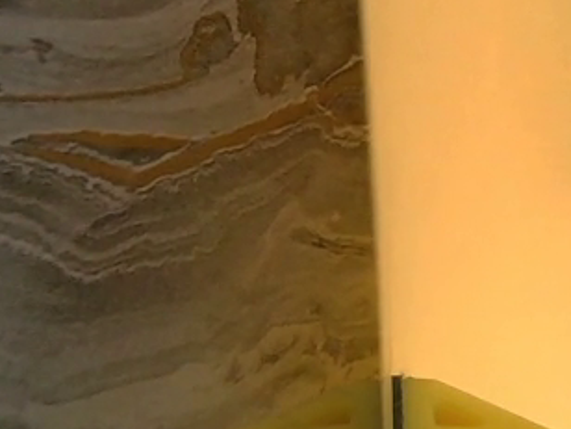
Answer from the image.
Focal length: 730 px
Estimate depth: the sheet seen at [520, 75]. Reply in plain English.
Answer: It's roughly 14.5 centimetres from the lens.
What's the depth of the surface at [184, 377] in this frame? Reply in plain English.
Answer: The depth is 10.5 centimetres.
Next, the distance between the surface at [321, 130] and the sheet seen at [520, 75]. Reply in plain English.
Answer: It comes to 5.5 centimetres.
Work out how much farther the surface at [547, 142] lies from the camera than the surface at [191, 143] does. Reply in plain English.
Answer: That's about 5.4 centimetres.
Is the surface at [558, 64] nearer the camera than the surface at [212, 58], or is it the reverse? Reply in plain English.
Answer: The surface at [212, 58] is the nearer one.
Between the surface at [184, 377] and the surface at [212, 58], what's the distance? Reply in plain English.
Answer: roughly 4.4 centimetres
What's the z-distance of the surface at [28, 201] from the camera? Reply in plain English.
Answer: Roughly 8.8 centimetres.
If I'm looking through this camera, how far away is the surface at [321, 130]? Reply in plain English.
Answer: That's 11.4 centimetres.
